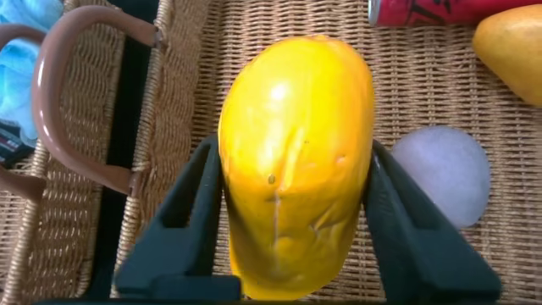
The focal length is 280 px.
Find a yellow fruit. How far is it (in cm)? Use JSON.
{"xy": [298, 114], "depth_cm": 9.2}
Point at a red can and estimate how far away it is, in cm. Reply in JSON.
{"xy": [392, 13], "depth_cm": 20.6}
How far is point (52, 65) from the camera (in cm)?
14.3
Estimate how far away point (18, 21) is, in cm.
20.4
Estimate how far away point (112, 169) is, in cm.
17.1
